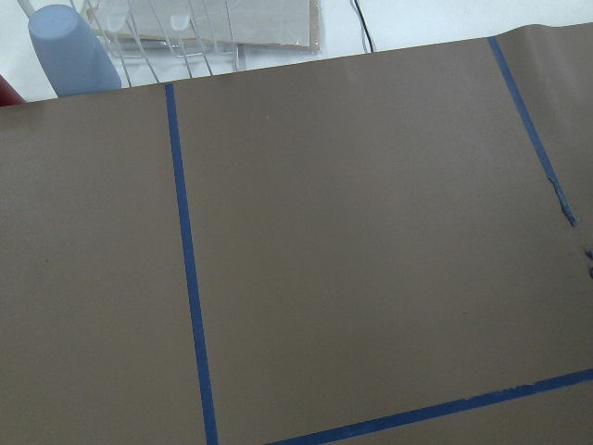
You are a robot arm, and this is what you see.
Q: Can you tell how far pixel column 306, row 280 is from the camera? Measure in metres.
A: 0.431
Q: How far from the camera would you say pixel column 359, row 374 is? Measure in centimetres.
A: 40.3
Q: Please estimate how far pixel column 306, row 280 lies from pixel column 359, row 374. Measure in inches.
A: 4.0
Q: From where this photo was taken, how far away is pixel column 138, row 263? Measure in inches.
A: 17.0
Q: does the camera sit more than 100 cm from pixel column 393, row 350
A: no
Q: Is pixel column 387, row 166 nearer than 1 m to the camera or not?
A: yes
